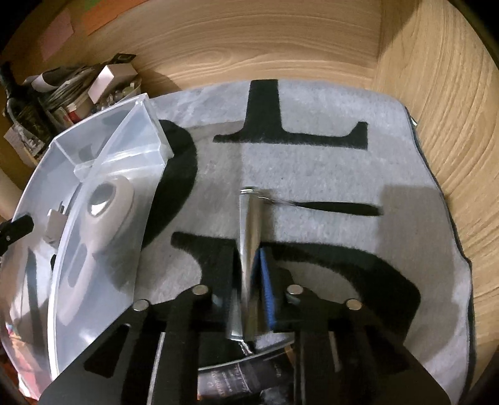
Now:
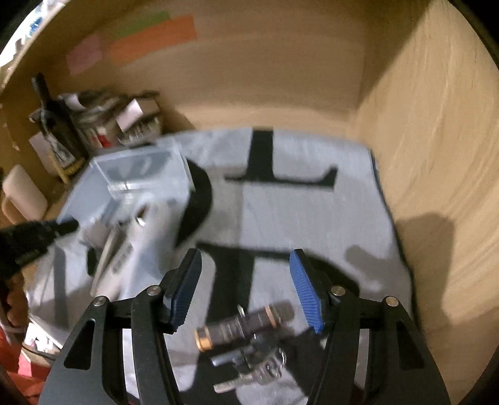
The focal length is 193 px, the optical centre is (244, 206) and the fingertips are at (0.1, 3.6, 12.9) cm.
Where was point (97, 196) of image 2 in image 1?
[61, 182]
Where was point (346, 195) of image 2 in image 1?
[383, 155]
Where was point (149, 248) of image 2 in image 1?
[107, 247]
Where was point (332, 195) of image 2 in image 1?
[367, 155]
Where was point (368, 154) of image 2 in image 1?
[401, 106]
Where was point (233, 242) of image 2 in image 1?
[229, 229]
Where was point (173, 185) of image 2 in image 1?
[145, 155]
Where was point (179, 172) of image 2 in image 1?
[151, 137]
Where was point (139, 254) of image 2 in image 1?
[95, 257]
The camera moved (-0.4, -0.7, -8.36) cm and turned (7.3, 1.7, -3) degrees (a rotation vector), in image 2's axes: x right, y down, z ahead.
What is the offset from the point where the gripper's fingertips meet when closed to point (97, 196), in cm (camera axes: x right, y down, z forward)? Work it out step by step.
Match in image 1: (61, 182)
Lens distortion: too large to triangulate
Depth ≈ 23.9 cm
Right of the camera ≈ -23.3 cm
Down from the camera ≈ -1.6 cm
From the fingertips = (right, down, depth) − fingertips = (-23.3, -1.6, 23.9) − (0.1, 3.6, 12.9) = (-23.4, -5.2, 11.0) cm
Between the fingers? no
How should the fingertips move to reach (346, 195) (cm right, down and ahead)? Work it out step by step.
Match in image 1: (383, 155)
Lens distortion: too large to triangulate
Depth ≈ 24.9 cm
Right of the camera ≈ 14.6 cm
Down from the camera ≈ -1.7 cm
From the fingertips = (right, down, depth) − fingertips = (14.6, -1.7, 24.9) − (0.1, 3.6, 12.9) = (14.5, -5.3, 12.0) cm
Between the fingers? no
